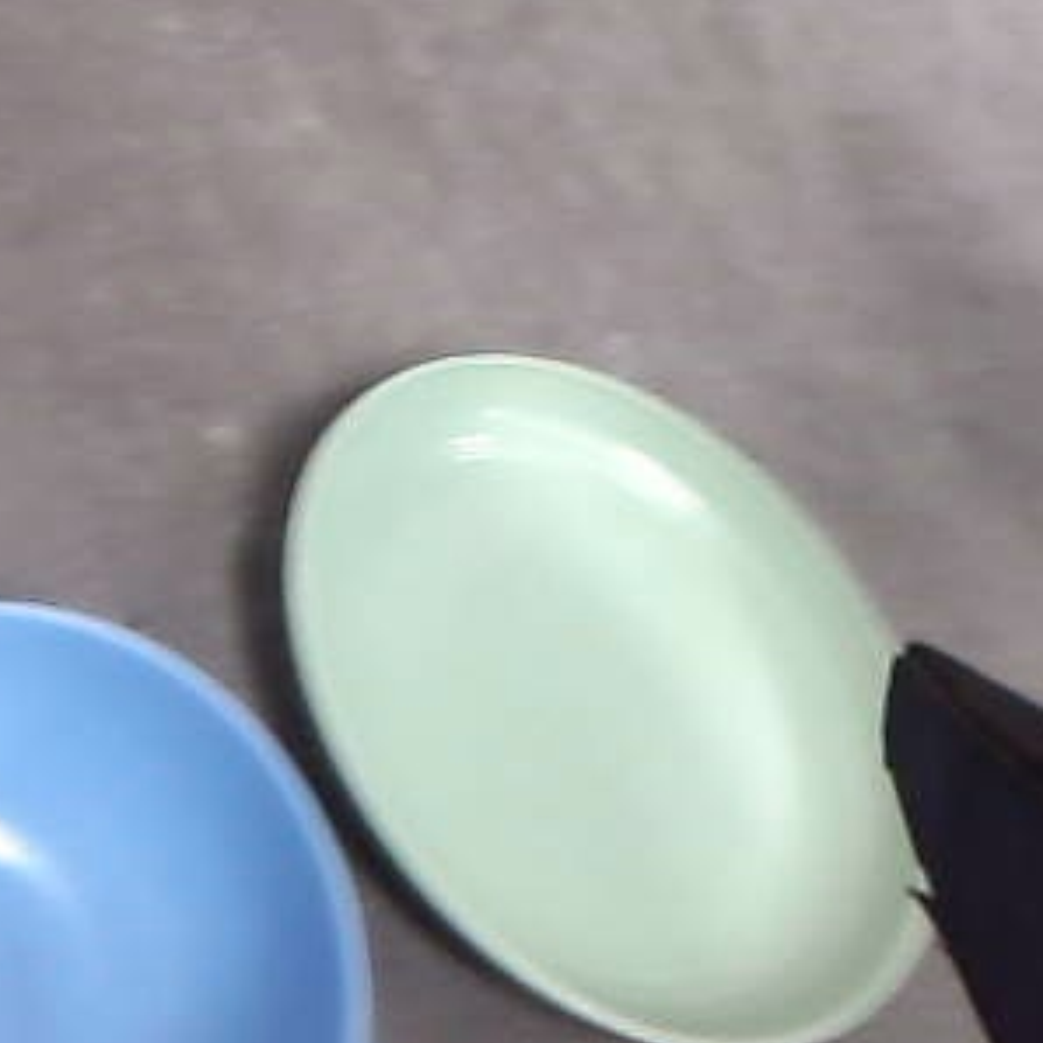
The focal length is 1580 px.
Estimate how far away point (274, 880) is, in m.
0.337
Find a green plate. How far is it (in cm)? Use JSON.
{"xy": [596, 663], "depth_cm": 45.0}
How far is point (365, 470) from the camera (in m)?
0.441
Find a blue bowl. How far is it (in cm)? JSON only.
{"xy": [19, 901], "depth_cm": 34.0}
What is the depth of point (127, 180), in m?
0.497
